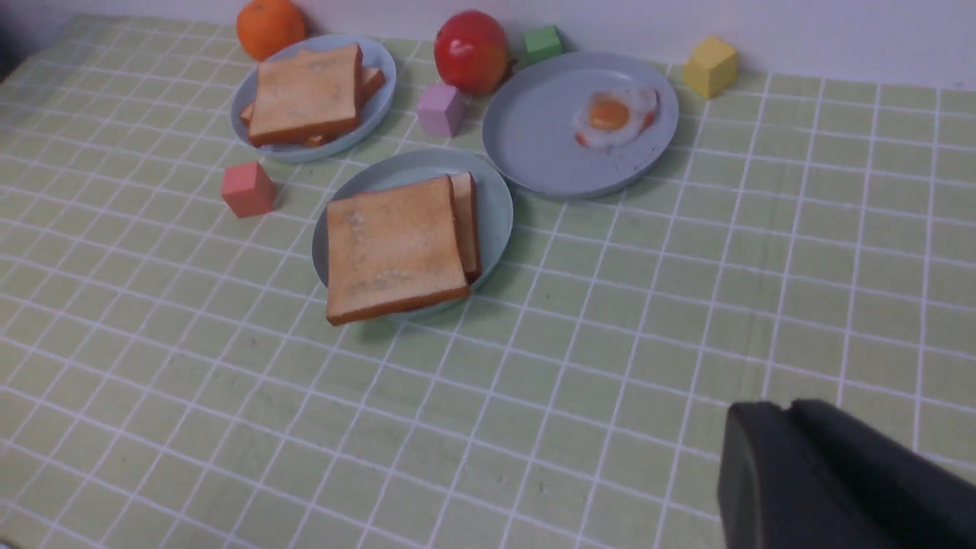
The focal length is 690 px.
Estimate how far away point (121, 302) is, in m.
0.66
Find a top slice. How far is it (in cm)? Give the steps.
Position in the image: (306, 105)
Opposite edges: (255, 103), (357, 89)
Size in the image = √((357 - 255)² + (103 - 89)²) = 103 px
Physical size ≈ 10.7 cm
Distance from the camera = focal length × physical size / size in the image = 690 × 10.7 / 103 = 71.7 cm
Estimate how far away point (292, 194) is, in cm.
69.7
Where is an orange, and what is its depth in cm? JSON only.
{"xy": [283, 33], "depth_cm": 78.7}
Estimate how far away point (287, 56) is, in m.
0.79
